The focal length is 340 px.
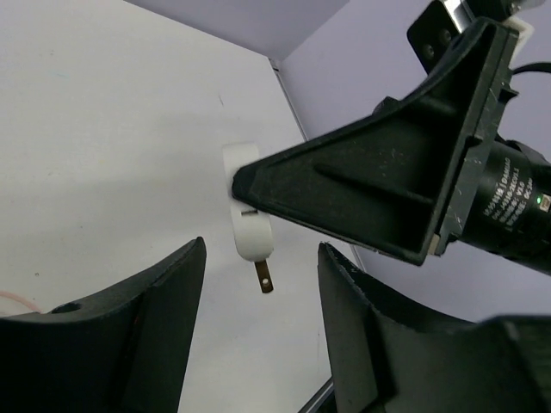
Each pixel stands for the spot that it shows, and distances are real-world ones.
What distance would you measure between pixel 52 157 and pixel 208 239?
0.215m

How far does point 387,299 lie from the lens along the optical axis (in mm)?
85

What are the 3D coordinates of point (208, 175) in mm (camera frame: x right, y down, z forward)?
(-104, -53, 534)

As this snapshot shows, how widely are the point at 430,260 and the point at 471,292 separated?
10.2 cm

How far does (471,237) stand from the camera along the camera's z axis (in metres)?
0.167

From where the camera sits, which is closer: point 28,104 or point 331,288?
point 331,288

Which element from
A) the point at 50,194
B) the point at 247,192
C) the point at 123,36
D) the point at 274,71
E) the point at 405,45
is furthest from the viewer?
the point at 274,71

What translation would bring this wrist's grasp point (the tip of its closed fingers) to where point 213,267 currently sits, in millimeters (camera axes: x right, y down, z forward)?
(-78, 64, 322)

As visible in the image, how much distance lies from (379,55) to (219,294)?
636mm

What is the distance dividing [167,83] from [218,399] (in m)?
0.468

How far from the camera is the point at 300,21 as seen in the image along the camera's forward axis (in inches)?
30.84

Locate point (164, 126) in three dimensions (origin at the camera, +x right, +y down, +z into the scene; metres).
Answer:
(-0.165, -0.123, 0.507)

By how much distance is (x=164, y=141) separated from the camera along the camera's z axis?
495 millimetres

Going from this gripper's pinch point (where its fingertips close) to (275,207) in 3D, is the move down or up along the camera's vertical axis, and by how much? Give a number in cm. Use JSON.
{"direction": "up", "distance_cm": 1.8}

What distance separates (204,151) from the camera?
54.9cm

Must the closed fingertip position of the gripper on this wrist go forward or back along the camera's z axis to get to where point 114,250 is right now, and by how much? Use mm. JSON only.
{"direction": "forward", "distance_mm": 230}

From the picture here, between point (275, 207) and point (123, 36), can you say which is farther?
point (123, 36)

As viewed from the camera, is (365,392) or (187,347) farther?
(187,347)

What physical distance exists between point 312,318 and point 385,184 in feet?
1.604

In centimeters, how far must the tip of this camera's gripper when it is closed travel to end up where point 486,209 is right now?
10.7

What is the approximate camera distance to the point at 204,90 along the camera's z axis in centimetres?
60.9

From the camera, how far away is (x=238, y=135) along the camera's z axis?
63.2cm

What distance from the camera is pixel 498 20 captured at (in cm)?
17.3

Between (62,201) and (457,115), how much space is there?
377 millimetres

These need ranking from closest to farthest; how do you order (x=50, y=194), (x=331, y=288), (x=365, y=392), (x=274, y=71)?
(x=365, y=392), (x=331, y=288), (x=50, y=194), (x=274, y=71)

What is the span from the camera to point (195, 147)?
1.762 ft

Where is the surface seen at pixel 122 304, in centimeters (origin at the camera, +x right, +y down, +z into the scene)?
(-3.6, 2.2, 7.9)
